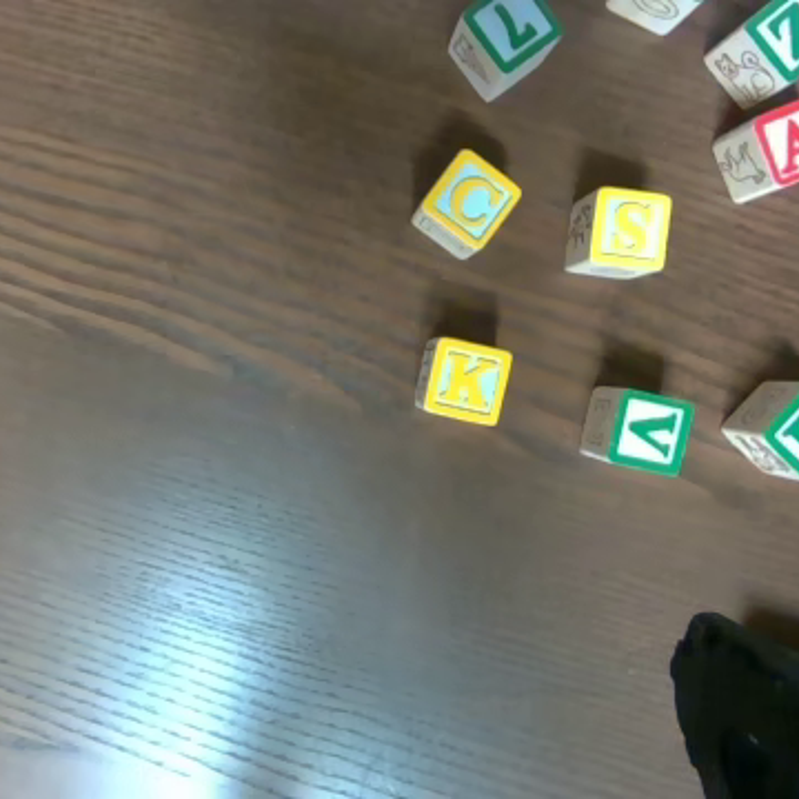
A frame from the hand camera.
[request] Report the distance the yellowish cube at pixel (464, 378) lies ahead of the fingertips along the gripper's heading.
[reply] approximately 190 millimetres
[request] Tell me how far into the scene the light-wood cube at pixel (789, 429) sits, measured from the camera.
[reply] approximately 287 millimetres
[request] How should I move, left or right, to get my gripper in line with the yellowish cube at pixel (464, 378)?
[reply] right
[request] How far apart sideways are the gripper tips and the light-wood cube at pixel (789, 429), and in what direction?
[reply] 191 millimetres right
